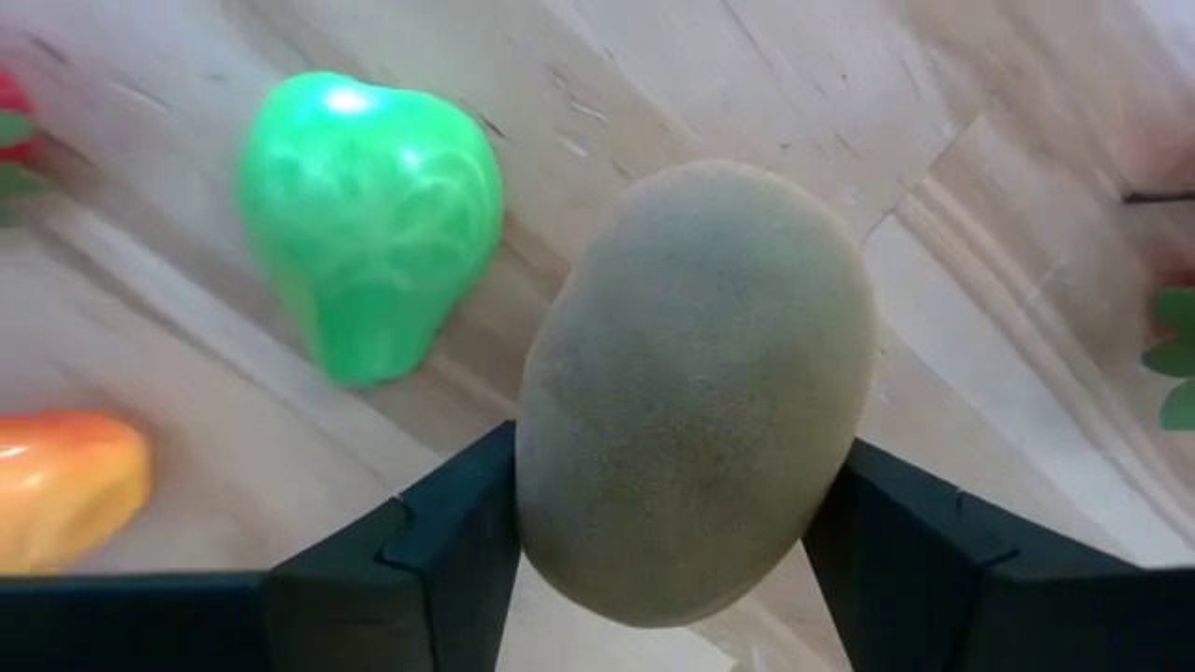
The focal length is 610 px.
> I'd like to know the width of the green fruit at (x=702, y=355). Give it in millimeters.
46 mm.
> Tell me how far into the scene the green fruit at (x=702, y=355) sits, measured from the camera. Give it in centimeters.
8 cm.
